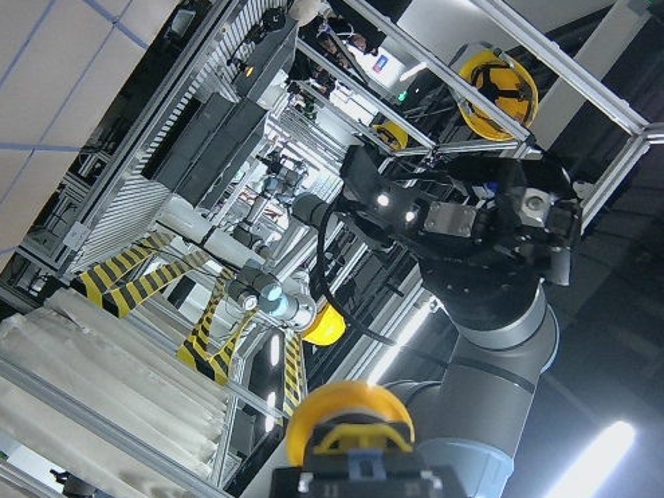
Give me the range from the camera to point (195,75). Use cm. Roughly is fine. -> 184cm
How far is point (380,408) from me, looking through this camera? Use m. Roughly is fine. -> 0.18m
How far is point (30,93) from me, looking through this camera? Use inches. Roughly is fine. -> 34in
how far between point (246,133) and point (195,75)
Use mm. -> 347mm
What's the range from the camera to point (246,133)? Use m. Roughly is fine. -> 2.16m
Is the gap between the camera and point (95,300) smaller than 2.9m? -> yes
